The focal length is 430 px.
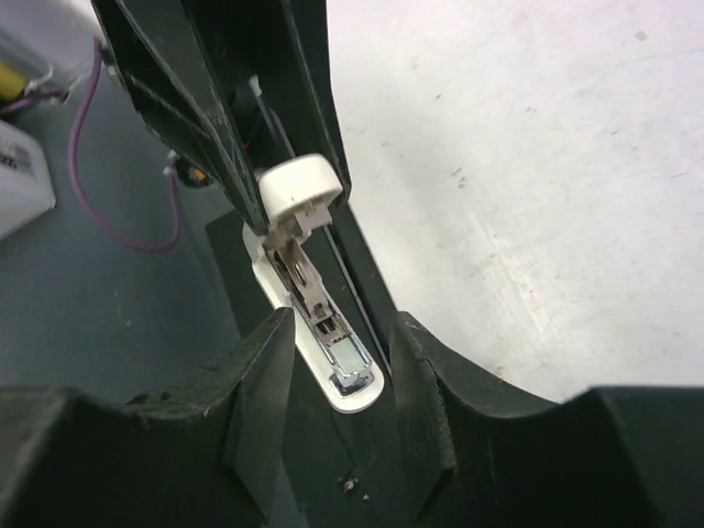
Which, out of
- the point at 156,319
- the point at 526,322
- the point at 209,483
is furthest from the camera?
the point at 156,319

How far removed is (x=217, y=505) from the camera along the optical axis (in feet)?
0.224

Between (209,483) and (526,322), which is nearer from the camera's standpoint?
(209,483)

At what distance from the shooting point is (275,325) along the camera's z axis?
125 millimetres

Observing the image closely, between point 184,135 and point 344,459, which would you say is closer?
point 184,135

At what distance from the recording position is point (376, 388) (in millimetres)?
205

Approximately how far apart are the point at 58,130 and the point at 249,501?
2.506 feet

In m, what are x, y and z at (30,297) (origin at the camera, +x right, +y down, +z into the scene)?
(-0.439, 0.048, 0.588)

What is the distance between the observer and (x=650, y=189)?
0.394m

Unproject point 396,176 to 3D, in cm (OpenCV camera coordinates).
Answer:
(5.1, -9.4, 47.4)

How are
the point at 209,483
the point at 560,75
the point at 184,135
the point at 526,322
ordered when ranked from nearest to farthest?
the point at 209,483
the point at 184,135
the point at 526,322
the point at 560,75

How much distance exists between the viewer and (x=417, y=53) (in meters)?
0.509

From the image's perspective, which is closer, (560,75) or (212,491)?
(212,491)

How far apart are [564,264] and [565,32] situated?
10.21 inches

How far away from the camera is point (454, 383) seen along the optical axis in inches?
3.23

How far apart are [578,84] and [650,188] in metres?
0.132

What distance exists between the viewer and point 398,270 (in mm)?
445

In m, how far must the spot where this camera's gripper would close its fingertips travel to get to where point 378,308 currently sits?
0.296

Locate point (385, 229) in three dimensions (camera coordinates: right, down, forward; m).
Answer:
(0.038, -0.035, 0.461)

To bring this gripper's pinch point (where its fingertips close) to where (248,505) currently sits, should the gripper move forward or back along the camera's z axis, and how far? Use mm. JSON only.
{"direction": "back", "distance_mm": 69}

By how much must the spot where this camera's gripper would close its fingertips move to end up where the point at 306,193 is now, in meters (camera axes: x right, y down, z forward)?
(-0.012, -0.043, 0.002)

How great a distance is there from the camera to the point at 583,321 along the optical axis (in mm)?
382

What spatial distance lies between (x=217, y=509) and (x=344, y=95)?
516 millimetres

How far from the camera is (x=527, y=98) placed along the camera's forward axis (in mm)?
454

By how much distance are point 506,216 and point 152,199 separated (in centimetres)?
44.1

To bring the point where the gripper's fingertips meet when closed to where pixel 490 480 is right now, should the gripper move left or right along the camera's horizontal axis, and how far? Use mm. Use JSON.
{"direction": "right", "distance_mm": 21}

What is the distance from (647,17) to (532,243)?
0.881 feet
